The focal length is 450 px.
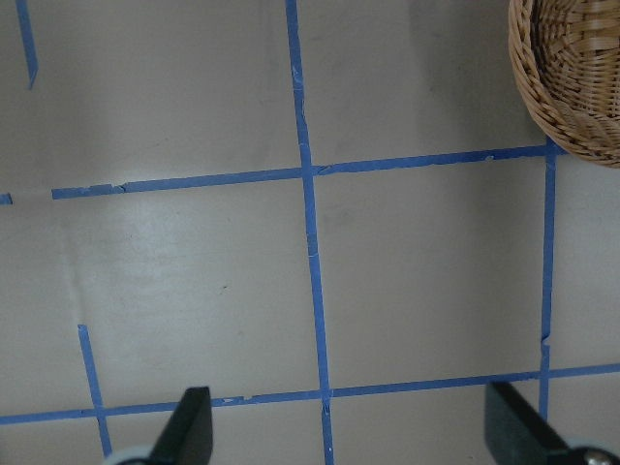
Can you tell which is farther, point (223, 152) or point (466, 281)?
point (466, 281)

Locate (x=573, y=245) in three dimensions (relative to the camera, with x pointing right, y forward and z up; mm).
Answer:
(266, 456, -13)

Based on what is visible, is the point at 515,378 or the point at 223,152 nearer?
the point at 223,152

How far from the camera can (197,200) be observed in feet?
1.447

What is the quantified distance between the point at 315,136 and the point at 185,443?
347mm

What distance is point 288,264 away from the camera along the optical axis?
0.456 meters

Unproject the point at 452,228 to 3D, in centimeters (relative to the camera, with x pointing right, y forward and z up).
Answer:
(14.1, 45.1, 0.4)

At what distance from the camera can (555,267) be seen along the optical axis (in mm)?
461

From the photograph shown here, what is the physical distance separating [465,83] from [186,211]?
0.961 feet

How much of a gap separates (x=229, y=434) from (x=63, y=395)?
183 millimetres

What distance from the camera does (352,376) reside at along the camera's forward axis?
483 mm

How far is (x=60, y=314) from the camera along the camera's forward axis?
465 mm

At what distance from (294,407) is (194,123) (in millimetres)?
314

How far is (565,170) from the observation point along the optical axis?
44.0 cm

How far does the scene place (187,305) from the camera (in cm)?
46.4

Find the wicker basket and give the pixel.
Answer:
[542,87]

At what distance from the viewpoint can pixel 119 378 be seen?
1.577 feet

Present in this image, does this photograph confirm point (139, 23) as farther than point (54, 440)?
No
